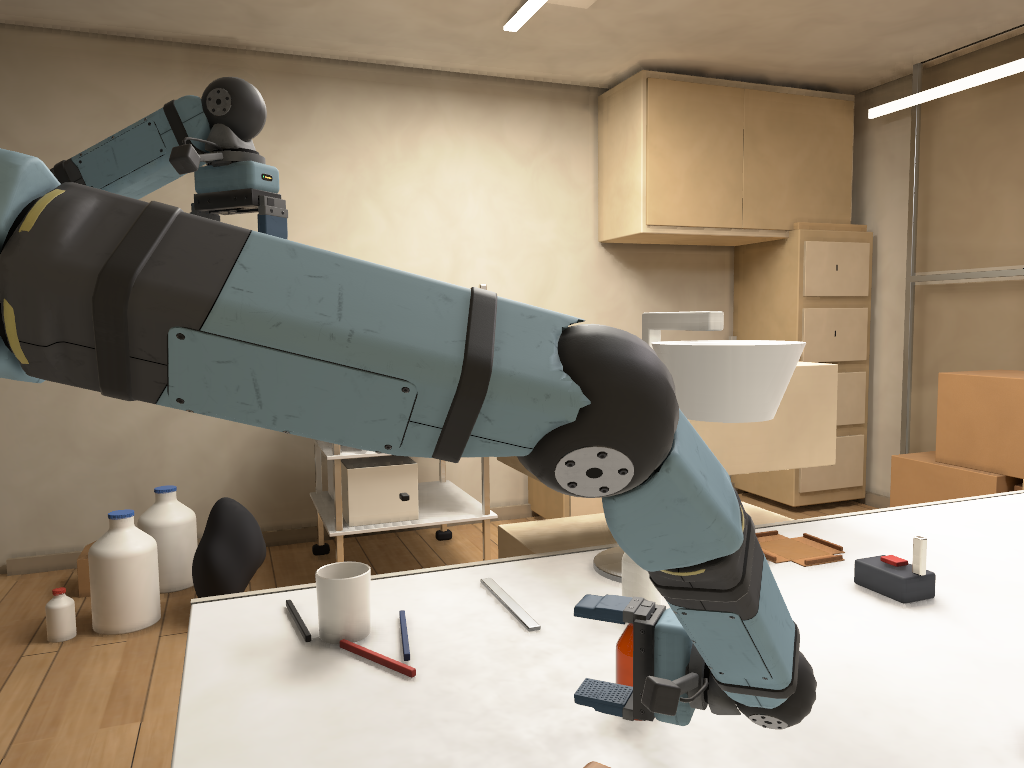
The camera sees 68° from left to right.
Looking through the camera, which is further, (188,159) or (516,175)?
(516,175)

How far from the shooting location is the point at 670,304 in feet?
18.18

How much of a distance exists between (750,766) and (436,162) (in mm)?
4449

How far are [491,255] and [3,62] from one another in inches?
113.62

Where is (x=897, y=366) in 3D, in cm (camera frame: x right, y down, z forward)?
(265.9, -12.1, 518.8)

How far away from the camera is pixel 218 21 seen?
13.060ft

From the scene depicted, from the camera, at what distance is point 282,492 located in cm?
466.2

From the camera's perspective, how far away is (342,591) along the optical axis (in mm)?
1215

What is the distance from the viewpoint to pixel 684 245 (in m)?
5.54

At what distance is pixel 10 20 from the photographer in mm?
3935

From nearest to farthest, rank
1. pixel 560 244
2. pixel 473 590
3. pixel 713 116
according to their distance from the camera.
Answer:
pixel 473 590 → pixel 713 116 → pixel 560 244

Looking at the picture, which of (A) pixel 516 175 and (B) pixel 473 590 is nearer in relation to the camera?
(B) pixel 473 590

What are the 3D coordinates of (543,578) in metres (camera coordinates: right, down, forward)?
(0.064, 0.395, 1.526)

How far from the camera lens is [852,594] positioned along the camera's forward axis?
141.9cm

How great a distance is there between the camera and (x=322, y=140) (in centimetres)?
458.5

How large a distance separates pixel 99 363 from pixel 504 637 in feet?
3.25

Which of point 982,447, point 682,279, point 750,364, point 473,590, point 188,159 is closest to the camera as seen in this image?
point 188,159

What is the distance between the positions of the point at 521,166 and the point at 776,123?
1.72 m

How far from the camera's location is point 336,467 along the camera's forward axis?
11.769 ft

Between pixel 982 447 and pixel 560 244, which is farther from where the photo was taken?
pixel 560 244

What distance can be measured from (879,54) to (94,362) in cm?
529.2

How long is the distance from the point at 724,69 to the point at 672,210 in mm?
996

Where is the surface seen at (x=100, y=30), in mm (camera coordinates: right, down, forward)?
(-2234, -1919, 4084)
